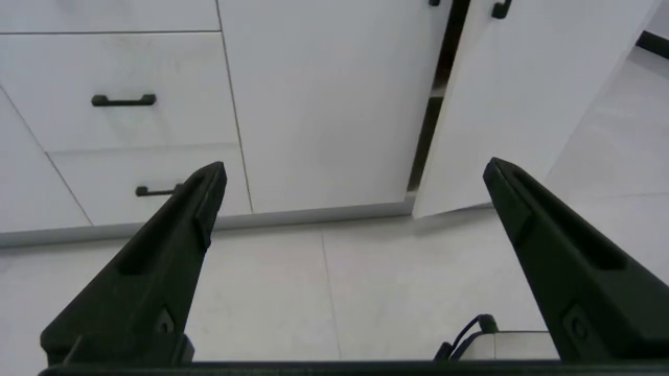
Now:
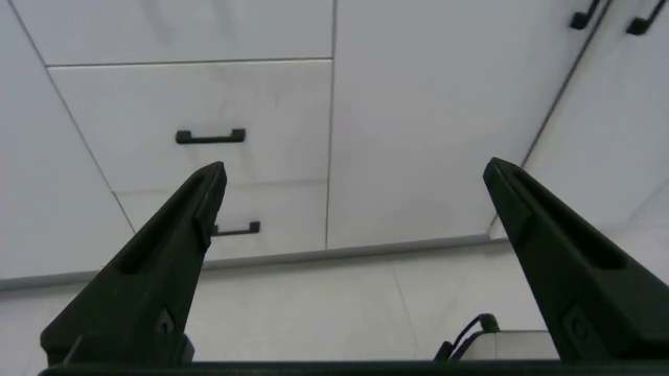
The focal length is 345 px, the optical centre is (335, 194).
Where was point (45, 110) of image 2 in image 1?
out of view
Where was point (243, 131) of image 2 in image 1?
[153, 96]
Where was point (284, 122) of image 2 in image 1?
[189, 89]
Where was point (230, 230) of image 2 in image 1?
[157, 190]
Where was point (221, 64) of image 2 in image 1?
[123, 34]
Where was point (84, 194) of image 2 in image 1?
[19, 153]
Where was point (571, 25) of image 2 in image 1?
[429, 3]
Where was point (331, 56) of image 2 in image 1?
[220, 29]
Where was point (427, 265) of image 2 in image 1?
[353, 235]
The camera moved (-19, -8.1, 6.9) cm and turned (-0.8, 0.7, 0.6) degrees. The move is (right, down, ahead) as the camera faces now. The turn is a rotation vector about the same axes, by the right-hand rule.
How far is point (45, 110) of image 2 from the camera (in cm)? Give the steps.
Match in image 1: out of view, so can't triangulate
Estimated depth ≈ 47.0 cm
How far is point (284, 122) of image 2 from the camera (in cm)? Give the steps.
Match in image 1: (189, 89)
Lens distortion: small
Corrected for the turn = (189, 89) rotated by (0.8, -0.7, -0.6) degrees = (182, 85)
Parallax in x = 182 - 284 = -102 px
Pixels from centre = 182 - 335 = -153 px
Depth = (focal length * move right - pixels from centre * move ahead) / parallax = (345 * (-19) - (-153) * 6.9) / (-102) = (-6555 - (-1055.7)) / (-102) = -5499.3 / (-102) = 53.9 cm
